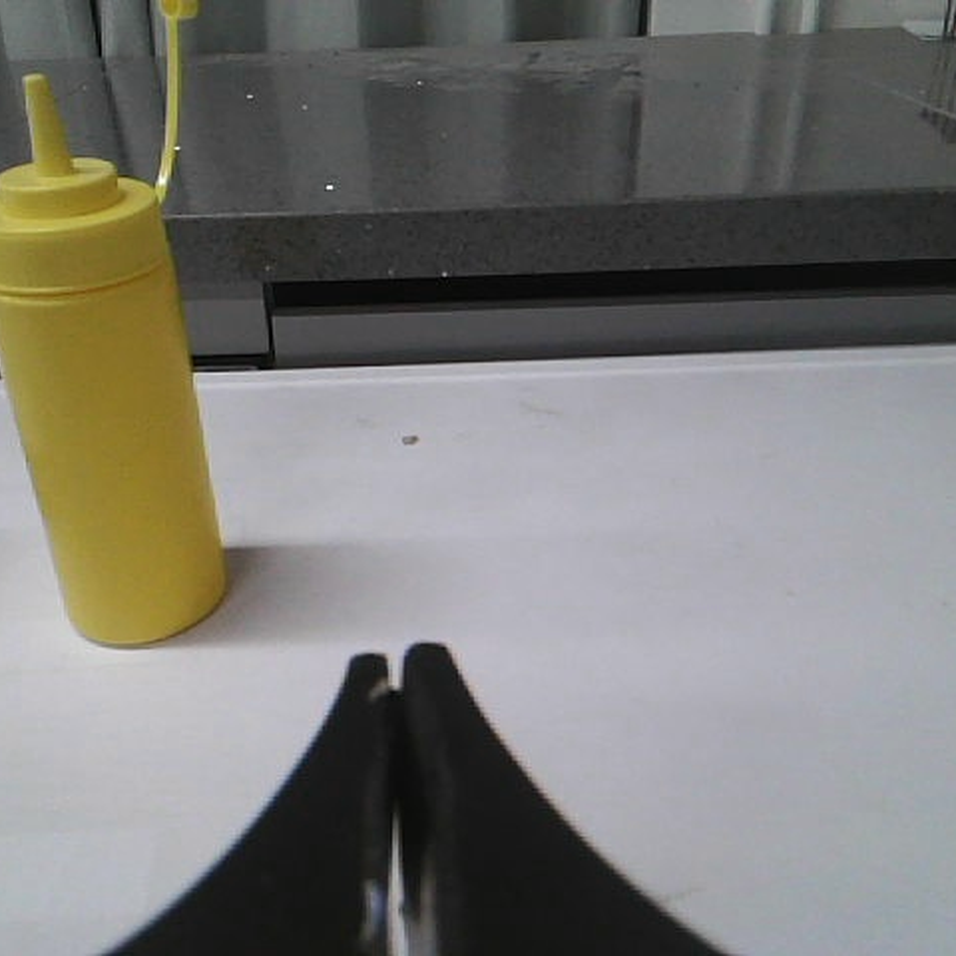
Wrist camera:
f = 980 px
how much do i slide the jaws over and up or down so they're lined up on the bottle @ column 70, row 247
Answer in centimetres. Positive means right and up.
-10.3, +2.5
Report the distance the bottle @ column 70, row 247 lies ahead of the fingertips along the gripper's heading. Answer in centimetres.
20.2
